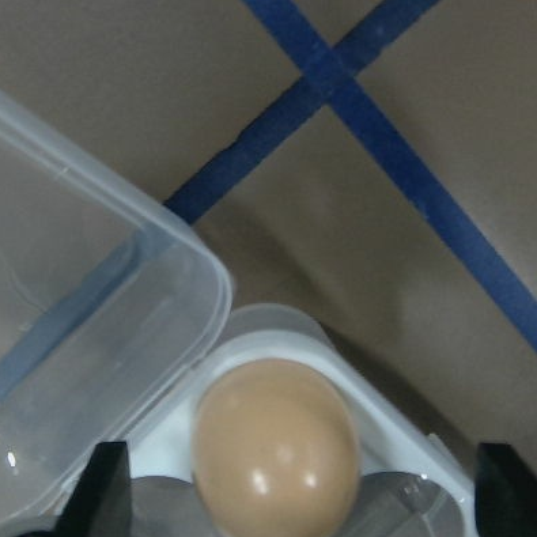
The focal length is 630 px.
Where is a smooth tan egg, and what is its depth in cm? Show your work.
Pixel: (275, 437)
Edges: (194, 462), (358, 453)
Apparent span = sqrt((358 - 194)**2 + (462 - 453)**2) = 164 px
Real span ~ 3.8 cm
Distance = focal length * real span / apparent span = 630 * 3.8 / 164 = 14.6 cm
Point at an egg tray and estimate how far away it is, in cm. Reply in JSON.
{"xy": [162, 453], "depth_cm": 15.9}
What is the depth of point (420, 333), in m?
0.192
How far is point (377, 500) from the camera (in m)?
0.194
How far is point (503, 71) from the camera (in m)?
0.175
